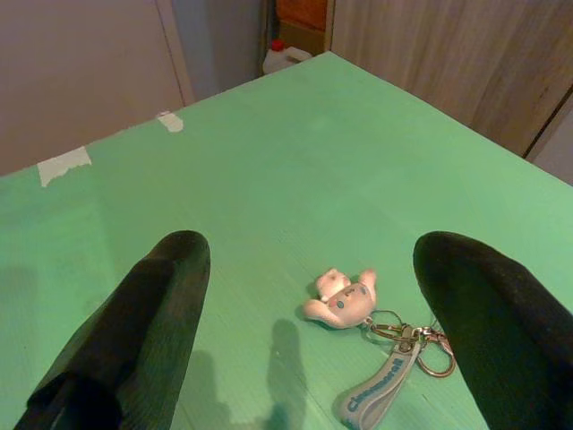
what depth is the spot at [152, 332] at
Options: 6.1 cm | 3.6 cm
6.1 cm

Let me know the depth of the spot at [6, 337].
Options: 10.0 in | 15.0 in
10.0 in

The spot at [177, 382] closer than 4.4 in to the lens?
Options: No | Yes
Yes

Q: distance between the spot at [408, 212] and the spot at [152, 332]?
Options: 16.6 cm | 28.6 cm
28.6 cm

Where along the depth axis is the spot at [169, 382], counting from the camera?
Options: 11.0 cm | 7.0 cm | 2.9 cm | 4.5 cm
7.0 cm

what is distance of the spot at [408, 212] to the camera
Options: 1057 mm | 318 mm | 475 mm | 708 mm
318 mm

